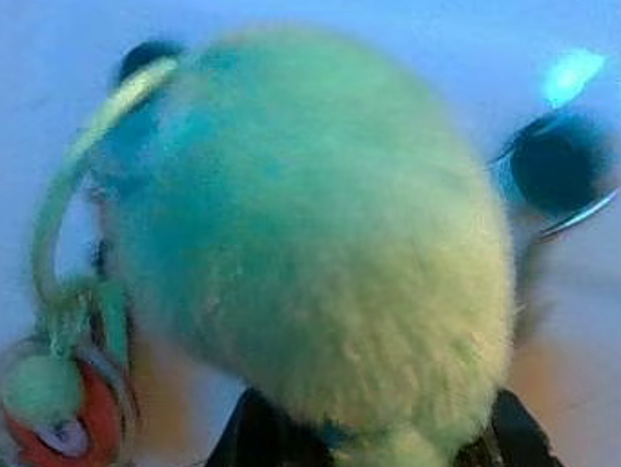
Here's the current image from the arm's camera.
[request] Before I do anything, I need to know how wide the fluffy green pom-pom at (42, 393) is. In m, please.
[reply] About 0.013 m.
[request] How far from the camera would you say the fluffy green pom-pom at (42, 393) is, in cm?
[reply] Its depth is about 12.1 cm.
